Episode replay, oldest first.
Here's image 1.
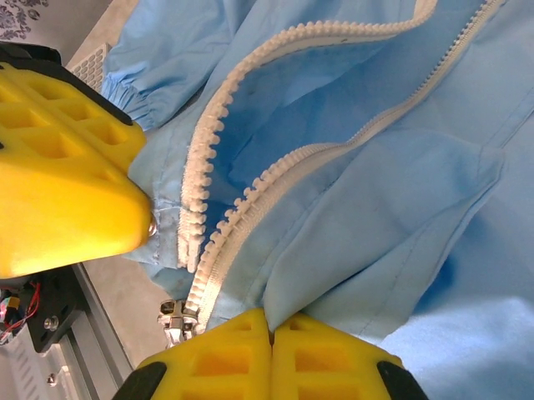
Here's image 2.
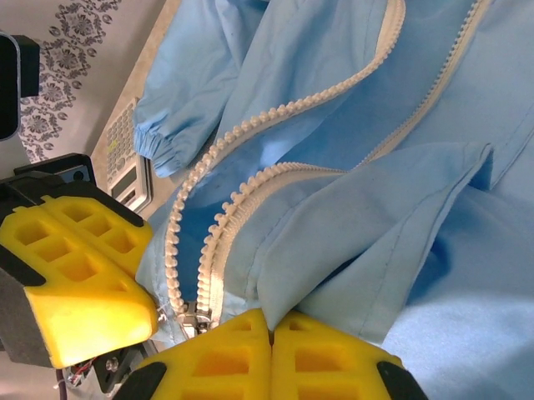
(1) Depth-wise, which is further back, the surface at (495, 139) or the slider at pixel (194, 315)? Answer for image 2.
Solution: the surface at (495, 139)
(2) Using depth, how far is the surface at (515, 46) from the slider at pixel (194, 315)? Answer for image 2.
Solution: approx. 0.19 m
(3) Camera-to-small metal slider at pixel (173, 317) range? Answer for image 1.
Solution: approx. 0.10 m
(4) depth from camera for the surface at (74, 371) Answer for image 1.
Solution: approx. 0.30 m
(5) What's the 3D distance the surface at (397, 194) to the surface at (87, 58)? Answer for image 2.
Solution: approx. 0.61 m
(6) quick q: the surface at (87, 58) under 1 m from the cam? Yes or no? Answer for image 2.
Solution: yes
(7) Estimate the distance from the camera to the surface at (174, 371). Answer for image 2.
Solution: approx. 0.06 m
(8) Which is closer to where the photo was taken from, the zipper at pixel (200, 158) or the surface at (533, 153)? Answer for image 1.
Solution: the zipper at pixel (200, 158)
